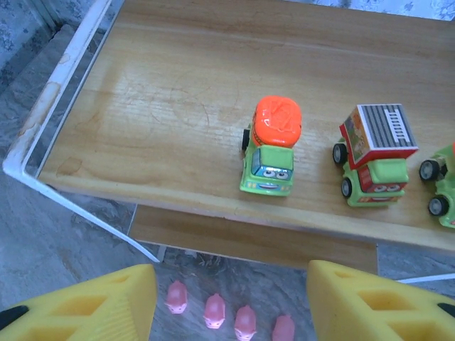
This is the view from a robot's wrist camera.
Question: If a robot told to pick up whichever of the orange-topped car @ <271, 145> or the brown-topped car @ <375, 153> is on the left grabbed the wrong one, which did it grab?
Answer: the brown-topped car

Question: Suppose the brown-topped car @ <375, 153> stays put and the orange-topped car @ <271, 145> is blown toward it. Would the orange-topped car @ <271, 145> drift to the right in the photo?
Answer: yes

